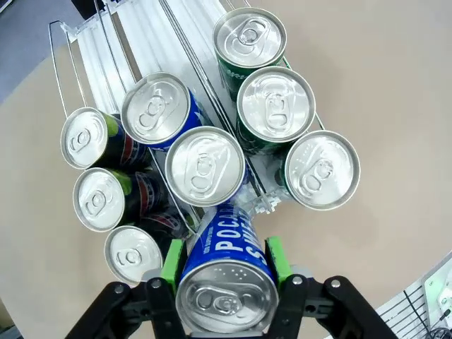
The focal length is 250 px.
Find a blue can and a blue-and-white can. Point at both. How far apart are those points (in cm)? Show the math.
Blue can: pixel (160, 109), depth ≈ 16.4 cm
Blue-and-white can: pixel (227, 294), depth ≈ 10.4 cm
Offset across the image ≈ 10.6 cm
Depth offset = 16.4 - 10.4 = 6.0 cm
Straight-line distance = √(offset across the image² + depth offset²) = √(10.6² + 6.0²) = 12.2 cm
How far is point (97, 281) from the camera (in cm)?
31.9
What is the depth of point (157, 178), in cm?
27.7
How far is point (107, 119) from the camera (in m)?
0.19
